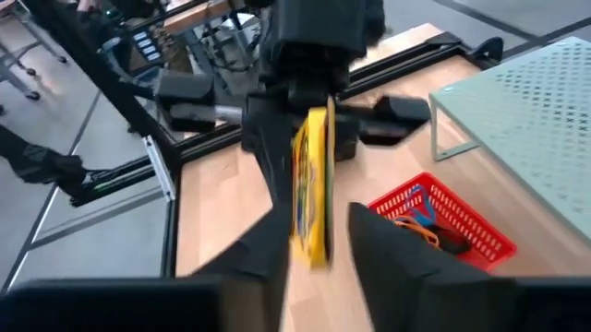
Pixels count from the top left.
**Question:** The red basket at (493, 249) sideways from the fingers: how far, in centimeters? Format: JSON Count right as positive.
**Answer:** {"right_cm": 24}

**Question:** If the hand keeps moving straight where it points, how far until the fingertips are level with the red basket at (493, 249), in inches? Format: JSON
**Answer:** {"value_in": 9}

